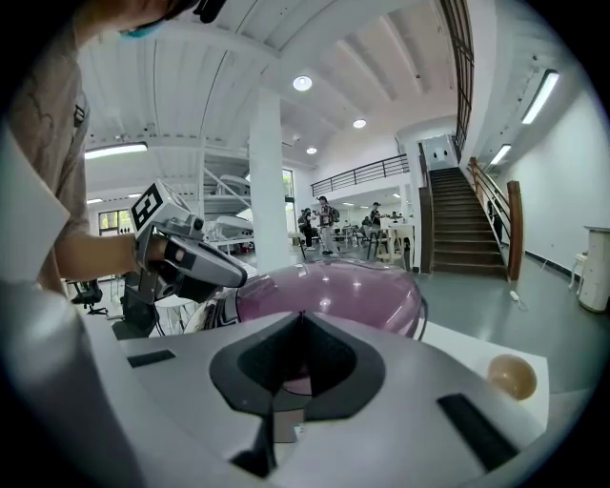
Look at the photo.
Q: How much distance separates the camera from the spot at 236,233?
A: 1.330 m
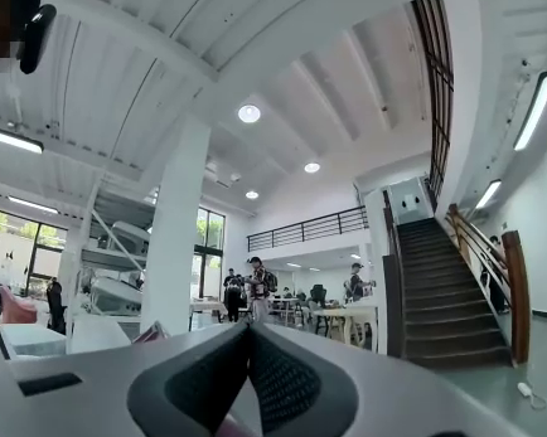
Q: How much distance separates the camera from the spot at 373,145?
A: 6.556 m
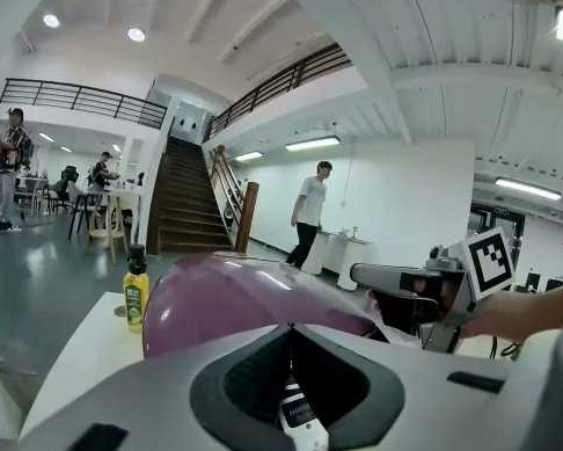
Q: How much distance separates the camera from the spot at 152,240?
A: 1.969 m
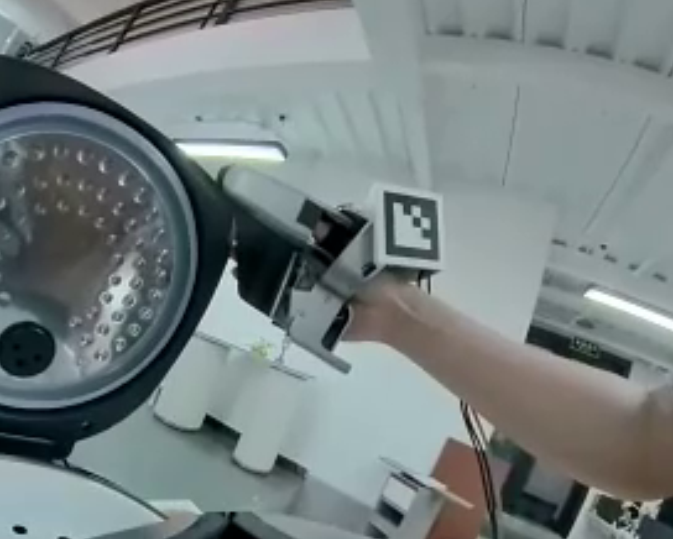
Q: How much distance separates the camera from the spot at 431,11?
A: 1.783 m
